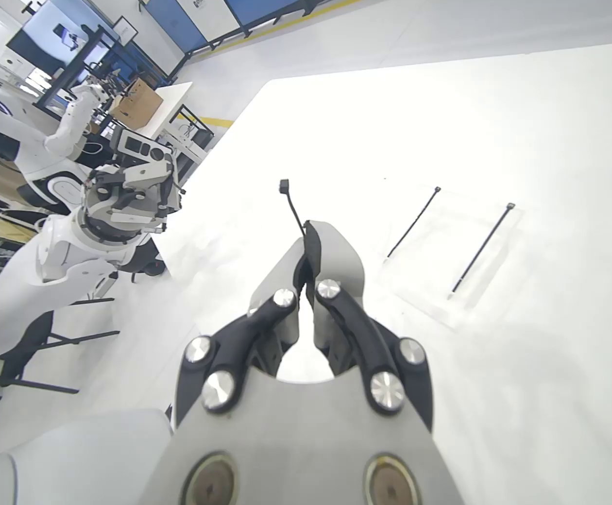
Order the spot at (x=350, y=205) and the spot at (x=76, y=361) by distance to the camera: which is closest? Answer: the spot at (x=350, y=205)
Order the spot at (x=509, y=13) and the spot at (x=150, y=73) by distance to the camera: which is closest? Answer: the spot at (x=509, y=13)
Order the spot at (x=68, y=328) and the spot at (x=410, y=104) by distance to the camera: which is closest? Answer: the spot at (x=410, y=104)
Camera-to-spot at (x=123, y=281) range? Answer in m. Answer: 2.22 metres
